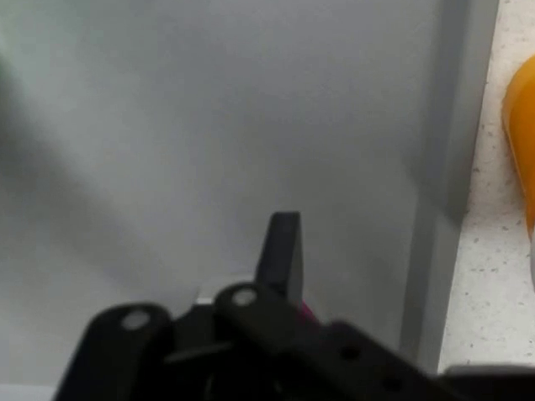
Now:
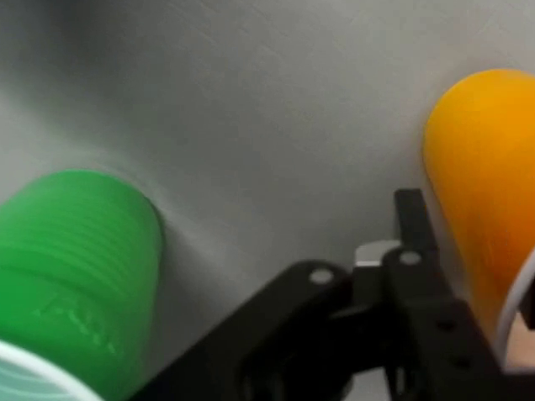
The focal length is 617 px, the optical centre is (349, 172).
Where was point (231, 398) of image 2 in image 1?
on the gripper
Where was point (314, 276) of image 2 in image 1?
on the gripper
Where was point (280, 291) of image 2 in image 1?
on the gripper
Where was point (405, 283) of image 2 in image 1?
on the gripper
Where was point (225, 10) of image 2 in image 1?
out of view
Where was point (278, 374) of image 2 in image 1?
on the gripper
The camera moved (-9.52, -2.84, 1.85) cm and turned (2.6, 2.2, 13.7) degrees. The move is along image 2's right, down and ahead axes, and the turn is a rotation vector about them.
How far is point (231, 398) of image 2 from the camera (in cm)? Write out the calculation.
Same point in image 1: it moves with the camera, so can't triangulate
Depth by eye ≈ 9.1 cm
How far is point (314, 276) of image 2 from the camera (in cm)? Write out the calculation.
Same point in image 1: it moves with the camera, so can't triangulate
Depth by eye ≈ 12.1 cm
